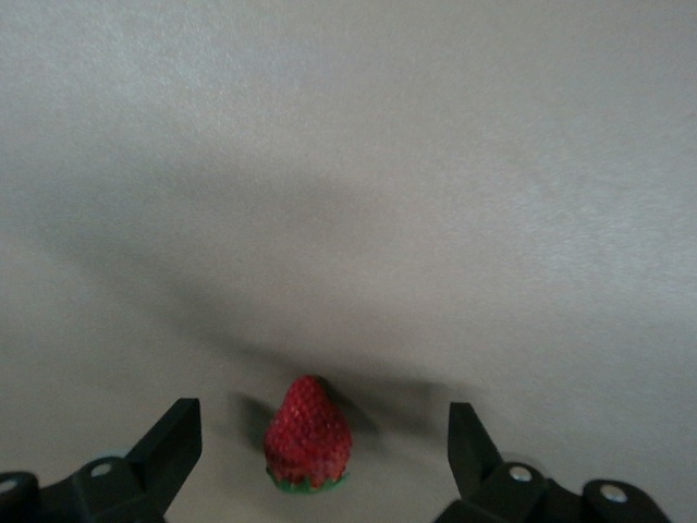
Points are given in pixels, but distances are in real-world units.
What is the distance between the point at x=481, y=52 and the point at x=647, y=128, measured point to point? 6.0 cm
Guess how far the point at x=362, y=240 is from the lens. 14.9 cm
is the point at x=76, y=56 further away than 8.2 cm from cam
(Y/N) Y
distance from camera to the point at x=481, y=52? 13.9 cm
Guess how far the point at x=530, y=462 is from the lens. 15.5 cm
